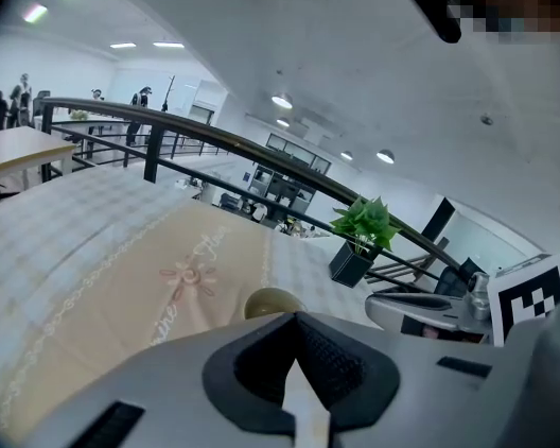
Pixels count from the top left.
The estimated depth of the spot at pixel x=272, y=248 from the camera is 49.7cm.
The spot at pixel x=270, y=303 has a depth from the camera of 27.1cm.
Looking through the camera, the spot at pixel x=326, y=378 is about 6.3cm away.
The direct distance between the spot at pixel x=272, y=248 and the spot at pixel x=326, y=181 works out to 44.0cm.
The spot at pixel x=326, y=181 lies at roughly 73.1cm from the camera.
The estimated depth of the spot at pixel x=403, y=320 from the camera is 10.7cm.
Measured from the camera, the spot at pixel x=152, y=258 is 27.7cm away.
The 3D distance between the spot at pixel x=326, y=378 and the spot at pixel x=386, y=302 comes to 11.4cm.
